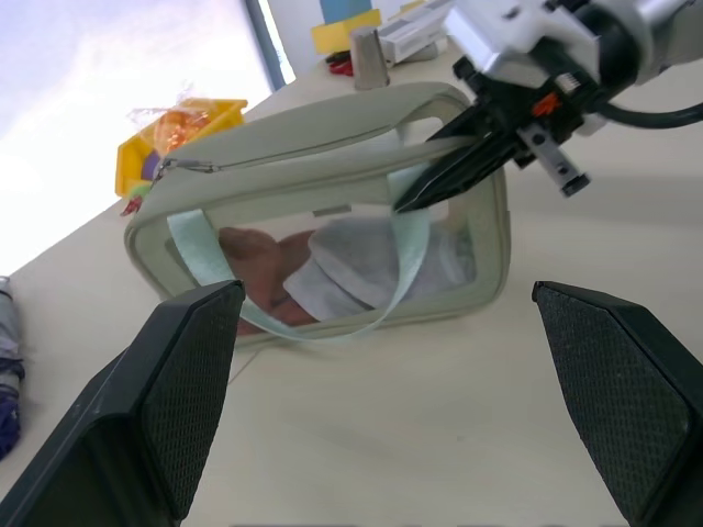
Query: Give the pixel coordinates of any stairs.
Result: stairs not found
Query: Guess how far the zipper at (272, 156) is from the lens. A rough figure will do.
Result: 282 mm
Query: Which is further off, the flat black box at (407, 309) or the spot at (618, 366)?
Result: flat black box not found
